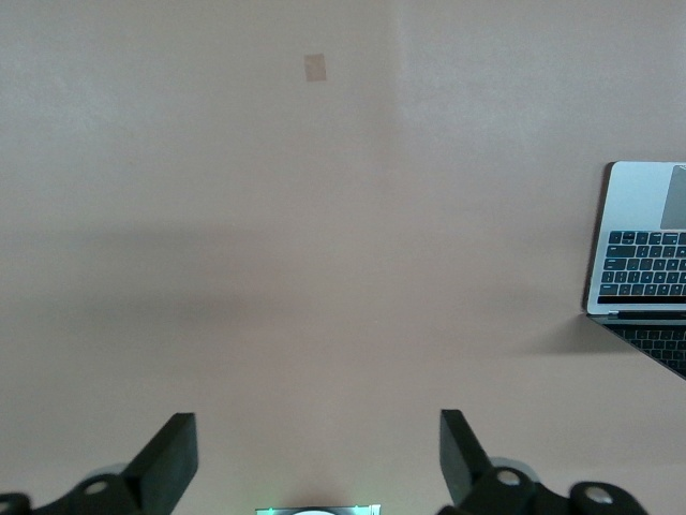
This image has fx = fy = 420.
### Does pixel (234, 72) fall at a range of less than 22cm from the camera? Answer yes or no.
No.

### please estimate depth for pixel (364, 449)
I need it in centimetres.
62.9cm.

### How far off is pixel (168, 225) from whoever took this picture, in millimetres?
529mm.

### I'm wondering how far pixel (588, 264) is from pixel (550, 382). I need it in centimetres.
18.4cm.

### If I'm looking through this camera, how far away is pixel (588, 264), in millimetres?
570mm.

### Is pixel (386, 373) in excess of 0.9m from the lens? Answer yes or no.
No.

